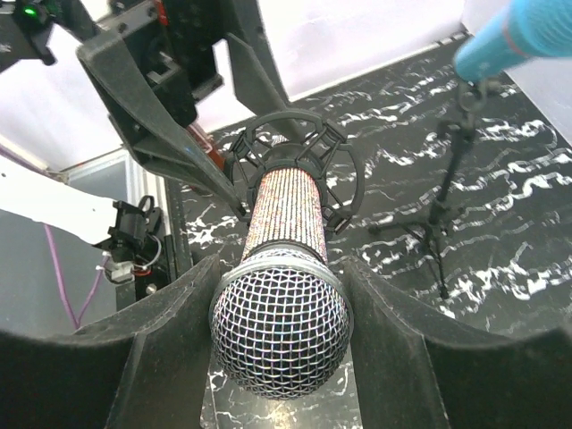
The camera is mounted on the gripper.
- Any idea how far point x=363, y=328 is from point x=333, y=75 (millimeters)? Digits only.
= 783
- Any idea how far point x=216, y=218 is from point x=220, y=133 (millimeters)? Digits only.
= 215
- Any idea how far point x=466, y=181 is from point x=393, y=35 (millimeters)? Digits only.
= 385
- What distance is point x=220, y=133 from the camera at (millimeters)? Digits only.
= 791
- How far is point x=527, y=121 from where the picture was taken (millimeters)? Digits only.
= 636
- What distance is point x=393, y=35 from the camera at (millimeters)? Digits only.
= 771
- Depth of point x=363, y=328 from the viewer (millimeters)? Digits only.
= 112
